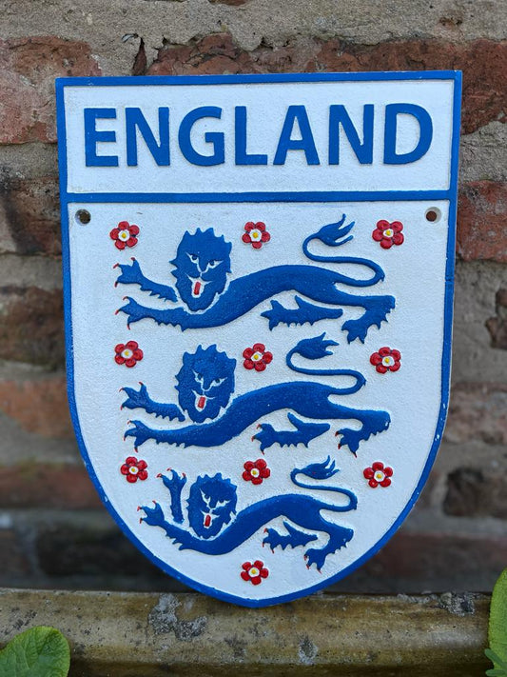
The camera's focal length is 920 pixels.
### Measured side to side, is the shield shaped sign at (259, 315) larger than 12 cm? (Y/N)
Y

